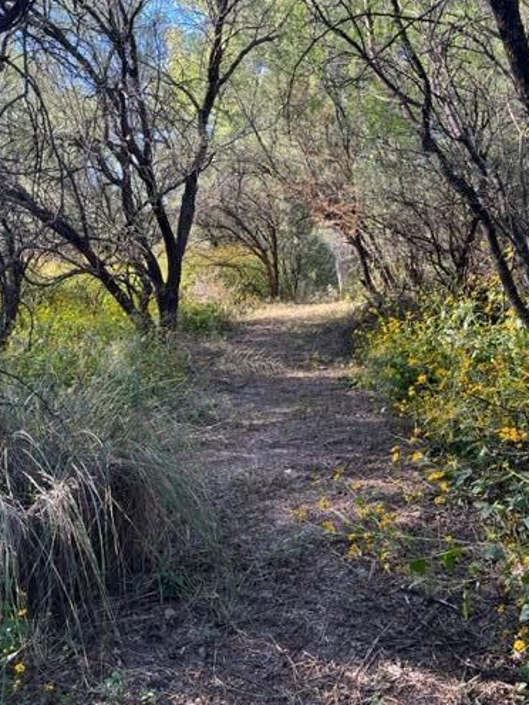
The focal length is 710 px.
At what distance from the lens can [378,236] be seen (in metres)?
8.71

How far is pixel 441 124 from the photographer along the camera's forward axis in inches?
131

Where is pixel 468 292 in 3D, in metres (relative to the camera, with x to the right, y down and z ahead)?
(1.87, -0.56, 6.51)

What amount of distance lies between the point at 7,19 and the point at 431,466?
285 centimetres

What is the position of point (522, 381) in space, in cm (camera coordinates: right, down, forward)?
(120, 13, 333)

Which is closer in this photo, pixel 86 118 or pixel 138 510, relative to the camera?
pixel 138 510

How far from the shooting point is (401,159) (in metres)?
7.52

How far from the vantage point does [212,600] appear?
8.78ft

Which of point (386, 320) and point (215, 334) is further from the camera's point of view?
point (215, 334)

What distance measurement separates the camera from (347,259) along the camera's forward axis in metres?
11.5

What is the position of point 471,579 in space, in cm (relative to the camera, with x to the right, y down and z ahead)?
(70, 76, 242)

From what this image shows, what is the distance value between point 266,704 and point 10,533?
1026 mm

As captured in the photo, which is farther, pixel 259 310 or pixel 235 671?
pixel 259 310

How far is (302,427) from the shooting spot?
4.97 m

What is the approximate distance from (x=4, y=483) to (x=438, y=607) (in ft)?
5.43

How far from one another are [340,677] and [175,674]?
526 millimetres

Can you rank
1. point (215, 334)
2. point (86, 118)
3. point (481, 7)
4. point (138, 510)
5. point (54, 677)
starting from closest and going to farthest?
point (54, 677)
point (138, 510)
point (481, 7)
point (86, 118)
point (215, 334)

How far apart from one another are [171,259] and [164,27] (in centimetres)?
267

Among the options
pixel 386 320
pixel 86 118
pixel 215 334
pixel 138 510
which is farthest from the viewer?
pixel 215 334

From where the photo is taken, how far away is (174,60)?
27.9 ft

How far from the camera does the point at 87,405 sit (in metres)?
3.27

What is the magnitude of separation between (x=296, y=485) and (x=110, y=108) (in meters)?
2.57

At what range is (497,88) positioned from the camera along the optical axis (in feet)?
18.4
